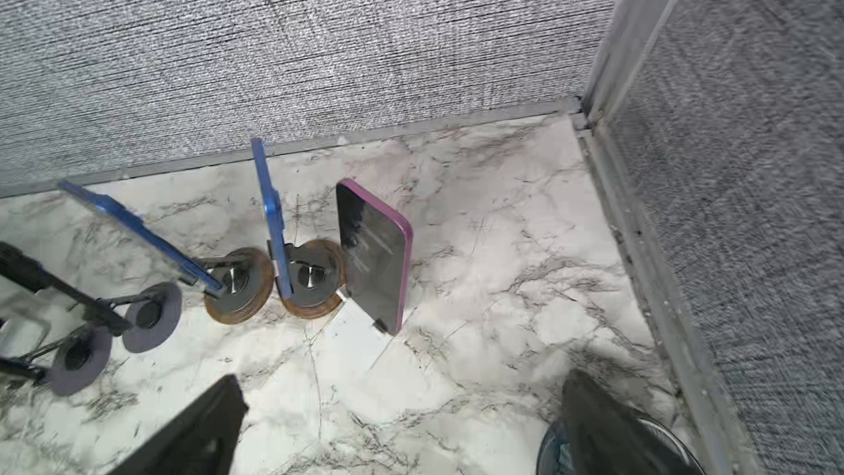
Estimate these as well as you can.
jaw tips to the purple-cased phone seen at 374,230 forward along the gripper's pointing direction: 13.2 cm
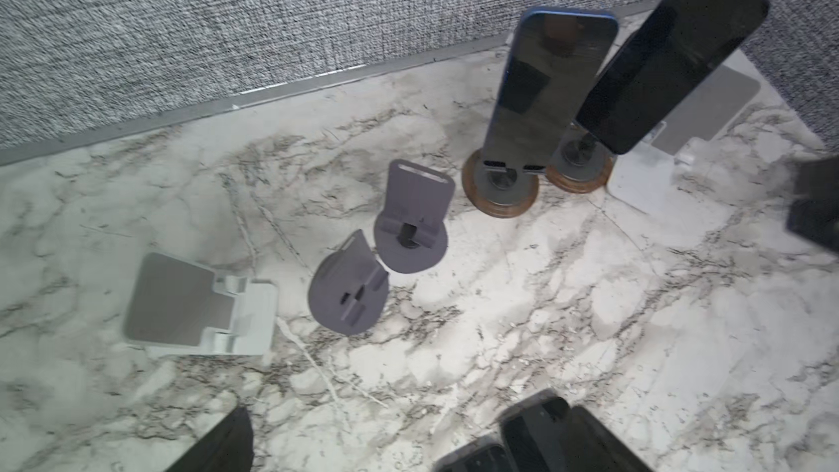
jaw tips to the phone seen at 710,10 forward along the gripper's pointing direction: 25.7 cm
